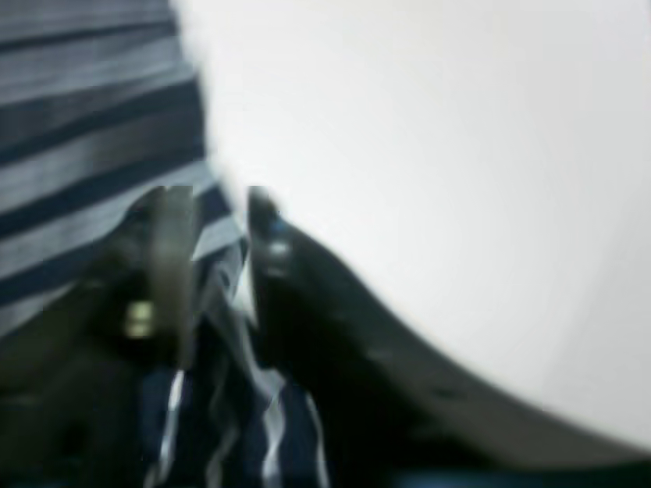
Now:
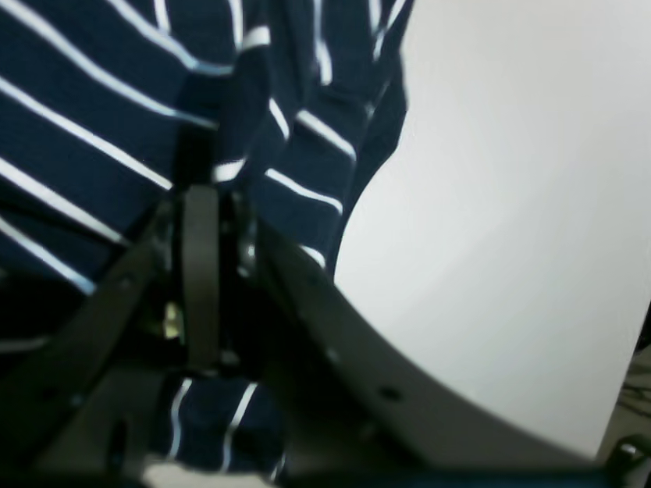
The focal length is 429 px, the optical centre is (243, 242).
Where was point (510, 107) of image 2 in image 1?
[473, 357]
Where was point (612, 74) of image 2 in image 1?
[574, 261]
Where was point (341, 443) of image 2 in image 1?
on the gripper
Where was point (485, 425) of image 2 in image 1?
on the gripper
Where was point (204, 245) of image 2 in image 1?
moved
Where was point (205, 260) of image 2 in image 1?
moved
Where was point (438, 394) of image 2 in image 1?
on the gripper
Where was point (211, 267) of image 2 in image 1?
moved
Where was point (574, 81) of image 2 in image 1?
[535, 291]
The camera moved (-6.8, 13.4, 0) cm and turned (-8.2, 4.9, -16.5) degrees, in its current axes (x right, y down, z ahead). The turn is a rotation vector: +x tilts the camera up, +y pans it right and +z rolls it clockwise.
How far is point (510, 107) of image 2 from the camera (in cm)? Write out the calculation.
In image 1: (473, 357)
Lens distortion: small
With the camera's turn undone = (473, 357) rotated by (8.2, -4.9, 16.5) degrees = (391, 342)
Disparity in y = 342 − 107 = 235 px
Pixels from centre = 342 − 242 = 100 px
Depth = (focal length × move down − pixels from centre × move ahead) ÷ disparity = (429 × 13.4 − 100 × 0) ÷ 235 = (5748.6 − 0) ÷ 235 = 5748.6 ÷ 235 = 24.5 cm
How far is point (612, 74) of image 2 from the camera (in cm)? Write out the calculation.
In image 1: (574, 261)
Lens distortion: small
With the camera's turn undone = (574, 261) rotated by (8.2, -4.9, 16.5) degrees = (507, 283)
Disparity in y = 283 − 74 = 209 px
Pixels from centre = 283 − 242 = 41 px
Depth = (focal length × move down − pixels from centre × move ahead) ÷ disparity = (429 × 13.4 − 41 × 0) ÷ 209 = (5748.6 − 0) ÷ 209 = 5748.6 ÷ 209 = 27.5 cm
